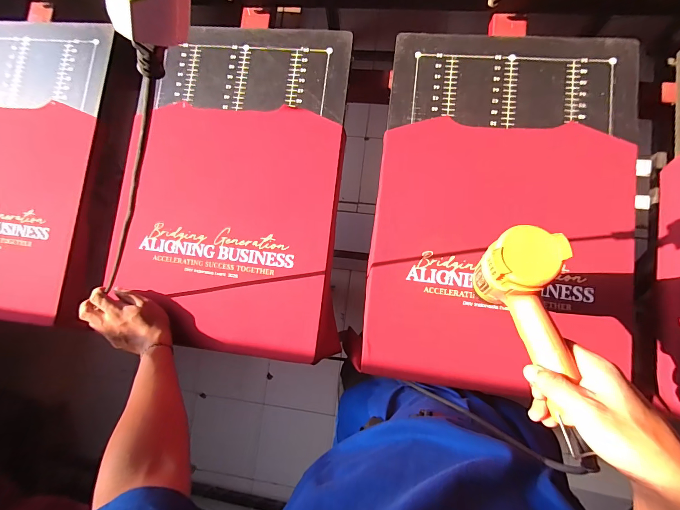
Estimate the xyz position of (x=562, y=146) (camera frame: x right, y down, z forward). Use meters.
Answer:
(0.366, -0.179, 0.525)

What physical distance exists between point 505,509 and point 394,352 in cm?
25.0

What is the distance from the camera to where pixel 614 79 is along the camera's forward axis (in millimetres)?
538

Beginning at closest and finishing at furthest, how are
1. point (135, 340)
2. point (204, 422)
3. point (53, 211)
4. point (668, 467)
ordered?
point (668, 467) < point (135, 340) < point (53, 211) < point (204, 422)

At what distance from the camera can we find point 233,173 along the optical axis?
589 mm

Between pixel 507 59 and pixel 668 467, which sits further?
pixel 507 59

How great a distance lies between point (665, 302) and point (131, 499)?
0.76 meters

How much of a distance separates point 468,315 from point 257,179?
43.4 cm

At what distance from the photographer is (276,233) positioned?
56.2 cm

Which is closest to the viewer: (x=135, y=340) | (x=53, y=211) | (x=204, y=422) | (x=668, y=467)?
(x=668, y=467)

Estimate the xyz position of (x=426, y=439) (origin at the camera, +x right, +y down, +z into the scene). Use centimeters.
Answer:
(9.8, 21.0, 36.2)

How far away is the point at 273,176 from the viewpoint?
58.2cm

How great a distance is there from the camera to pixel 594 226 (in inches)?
20.18

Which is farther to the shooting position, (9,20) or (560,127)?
(9,20)

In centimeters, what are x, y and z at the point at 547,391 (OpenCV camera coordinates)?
(18.7, 12.3, 28.7)

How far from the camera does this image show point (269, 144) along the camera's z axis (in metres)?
0.59

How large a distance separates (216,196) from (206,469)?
1427 millimetres

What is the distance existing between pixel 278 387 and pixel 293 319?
40.40 inches

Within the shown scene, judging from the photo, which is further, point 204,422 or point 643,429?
point 204,422

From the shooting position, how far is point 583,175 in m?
0.52

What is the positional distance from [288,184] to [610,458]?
53.4cm

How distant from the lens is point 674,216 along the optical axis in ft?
1.71

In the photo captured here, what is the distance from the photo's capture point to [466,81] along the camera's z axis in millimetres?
561
